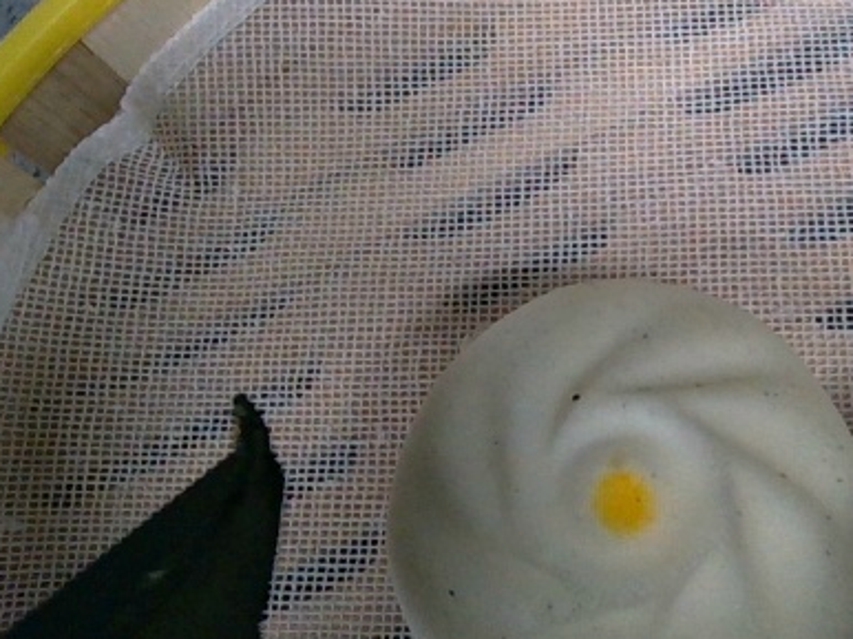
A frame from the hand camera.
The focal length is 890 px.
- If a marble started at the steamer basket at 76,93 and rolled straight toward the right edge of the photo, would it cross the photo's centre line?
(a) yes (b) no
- (a)
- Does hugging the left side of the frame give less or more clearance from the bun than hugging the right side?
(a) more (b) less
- (a)
